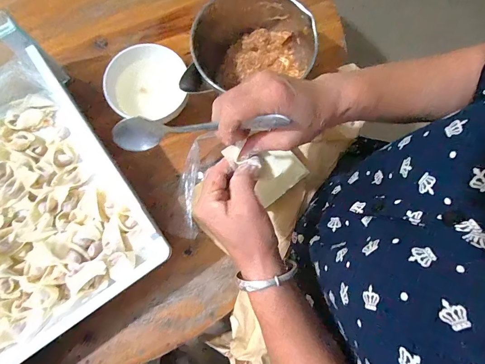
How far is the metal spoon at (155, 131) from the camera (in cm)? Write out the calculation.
Opposite edges: (112, 129), (286, 126)
Actual span across the view ≈ 16.3 cm
Span in the image = √((286 - 112)² + (129 - 126)²) = 174 px
Focal length ≈ 300 px
Distance from the camera = focal length × actual span / span in the image = 300 × 16.3 / 174 = 28.1 cm
